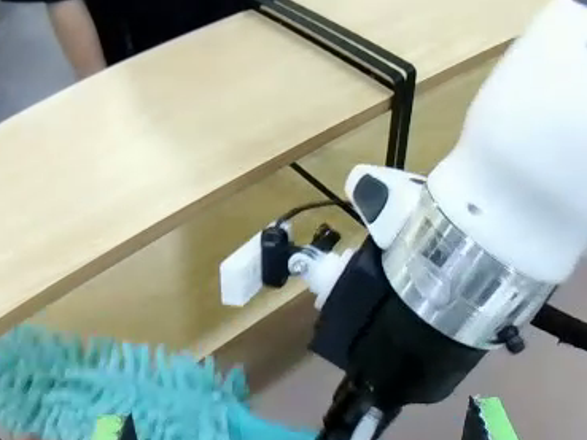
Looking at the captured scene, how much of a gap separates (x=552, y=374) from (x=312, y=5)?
0.506 metres

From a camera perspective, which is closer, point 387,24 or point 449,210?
point 449,210

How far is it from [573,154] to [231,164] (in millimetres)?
244

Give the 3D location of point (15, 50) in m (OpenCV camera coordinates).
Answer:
(-1.433, -0.907, 2.675)

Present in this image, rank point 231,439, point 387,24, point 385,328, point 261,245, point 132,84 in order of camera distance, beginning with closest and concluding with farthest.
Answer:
point 385,328 < point 261,245 < point 231,439 < point 132,84 < point 387,24

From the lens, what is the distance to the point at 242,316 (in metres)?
0.522

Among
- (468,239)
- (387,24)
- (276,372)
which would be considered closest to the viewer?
(468,239)

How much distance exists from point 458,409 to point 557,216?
0.459 m

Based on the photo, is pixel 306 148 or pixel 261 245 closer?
pixel 261 245

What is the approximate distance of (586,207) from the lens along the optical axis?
0.701 feet

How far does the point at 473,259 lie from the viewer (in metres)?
0.245

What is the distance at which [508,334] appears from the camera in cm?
26.1

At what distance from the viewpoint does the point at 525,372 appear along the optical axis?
64.3 centimetres

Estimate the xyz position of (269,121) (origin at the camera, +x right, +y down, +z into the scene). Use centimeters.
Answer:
(-1.8, -7.4, 42.7)

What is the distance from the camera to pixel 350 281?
0.296 meters

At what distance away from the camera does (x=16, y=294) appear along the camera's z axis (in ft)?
1.076

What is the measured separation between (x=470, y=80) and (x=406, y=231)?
573 millimetres

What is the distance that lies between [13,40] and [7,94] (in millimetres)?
561

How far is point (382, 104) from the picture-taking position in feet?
1.449

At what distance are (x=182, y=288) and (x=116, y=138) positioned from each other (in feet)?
0.590

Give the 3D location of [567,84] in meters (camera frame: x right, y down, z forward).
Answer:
(0.103, -0.053, 0.199)

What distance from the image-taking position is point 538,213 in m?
0.226

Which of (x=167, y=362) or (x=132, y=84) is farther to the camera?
(x=132, y=84)
